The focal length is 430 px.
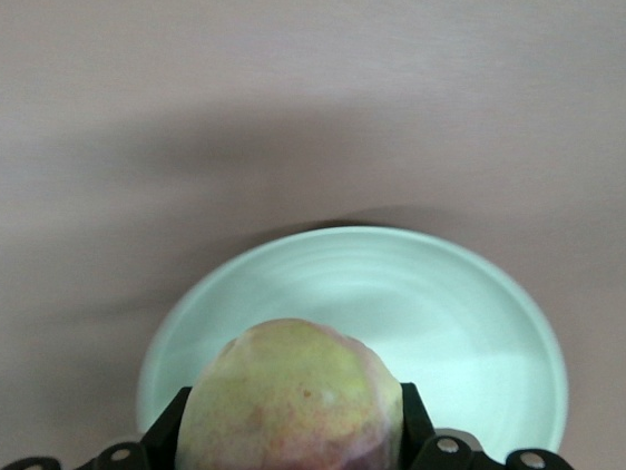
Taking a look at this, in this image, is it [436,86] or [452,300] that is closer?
[436,86]

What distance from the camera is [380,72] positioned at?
8.13 inches

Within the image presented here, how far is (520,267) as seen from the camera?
229 mm

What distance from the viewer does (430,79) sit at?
0.677 feet

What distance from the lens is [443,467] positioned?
10.1 cm

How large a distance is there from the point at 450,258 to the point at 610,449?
0.569ft

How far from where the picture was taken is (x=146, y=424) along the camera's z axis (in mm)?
249

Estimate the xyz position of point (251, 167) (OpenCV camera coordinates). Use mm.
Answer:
(-31, -34, 219)

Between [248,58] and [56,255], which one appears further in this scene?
[56,255]

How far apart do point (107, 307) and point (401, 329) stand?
6.47 inches

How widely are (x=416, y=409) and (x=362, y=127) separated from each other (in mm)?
135

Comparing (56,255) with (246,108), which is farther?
(56,255)

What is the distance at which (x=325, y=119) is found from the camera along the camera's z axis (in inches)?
8.37

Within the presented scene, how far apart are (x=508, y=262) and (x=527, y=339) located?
4.4 cm

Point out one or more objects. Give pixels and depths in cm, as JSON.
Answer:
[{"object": "plate", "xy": [413, 301], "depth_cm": 23.3}, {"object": "fruit", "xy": [289, 418], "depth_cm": 10.6}]

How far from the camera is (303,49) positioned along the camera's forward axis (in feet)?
0.67

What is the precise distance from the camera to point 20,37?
20.7 centimetres

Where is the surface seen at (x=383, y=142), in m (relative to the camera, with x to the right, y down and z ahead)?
(0.035, -0.046, 0.214)
